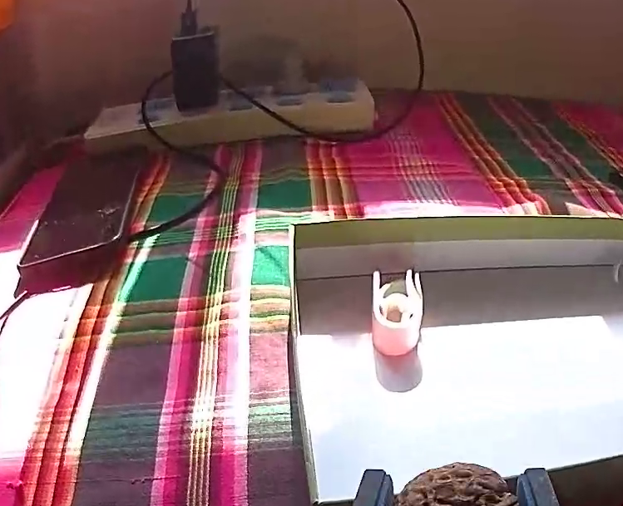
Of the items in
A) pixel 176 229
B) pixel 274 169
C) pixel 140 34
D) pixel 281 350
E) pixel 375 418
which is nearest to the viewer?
pixel 375 418

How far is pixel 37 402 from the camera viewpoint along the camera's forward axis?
0.714 feet

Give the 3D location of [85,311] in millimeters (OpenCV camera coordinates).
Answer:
(-127, 26, 265)

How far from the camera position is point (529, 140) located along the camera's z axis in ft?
1.437

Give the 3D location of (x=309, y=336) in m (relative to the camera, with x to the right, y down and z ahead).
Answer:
(-0.001, 0.038, 0.236)

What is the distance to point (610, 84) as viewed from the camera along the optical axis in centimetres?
53.1

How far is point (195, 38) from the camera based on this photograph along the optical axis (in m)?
0.406

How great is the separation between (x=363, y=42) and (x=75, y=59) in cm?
31.2

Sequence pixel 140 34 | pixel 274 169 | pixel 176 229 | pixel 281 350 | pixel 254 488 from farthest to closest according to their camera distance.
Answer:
1. pixel 140 34
2. pixel 274 169
3. pixel 176 229
4. pixel 281 350
5. pixel 254 488

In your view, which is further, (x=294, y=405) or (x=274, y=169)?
(x=274, y=169)

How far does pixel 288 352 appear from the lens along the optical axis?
9.10 inches

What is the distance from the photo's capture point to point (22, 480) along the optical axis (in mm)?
183

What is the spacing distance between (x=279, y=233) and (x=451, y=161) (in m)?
0.163

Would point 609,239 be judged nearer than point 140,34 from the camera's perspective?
Yes

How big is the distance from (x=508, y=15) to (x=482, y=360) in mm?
435

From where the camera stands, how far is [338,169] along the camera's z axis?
379mm

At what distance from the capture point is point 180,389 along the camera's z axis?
219 mm

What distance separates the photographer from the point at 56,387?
0.738 ft

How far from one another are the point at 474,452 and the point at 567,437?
0.042 meters

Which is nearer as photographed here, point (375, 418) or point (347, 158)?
point (375, 418)

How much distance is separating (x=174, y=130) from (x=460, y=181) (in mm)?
240

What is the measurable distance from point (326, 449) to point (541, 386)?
9.9 cm

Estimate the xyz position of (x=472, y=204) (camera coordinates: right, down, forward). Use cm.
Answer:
(10.7, -3.4, 33.6)
